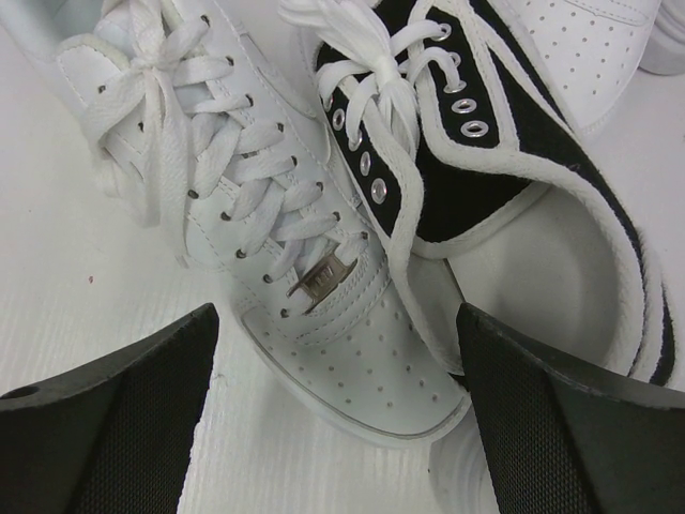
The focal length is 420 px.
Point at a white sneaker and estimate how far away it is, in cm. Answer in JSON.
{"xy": [215, 152], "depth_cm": 13.5}
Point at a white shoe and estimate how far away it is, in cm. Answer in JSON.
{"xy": [665, 53], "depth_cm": 25.2}
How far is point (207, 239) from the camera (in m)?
0.146
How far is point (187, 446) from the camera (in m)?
0.120
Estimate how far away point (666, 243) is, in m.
0.242
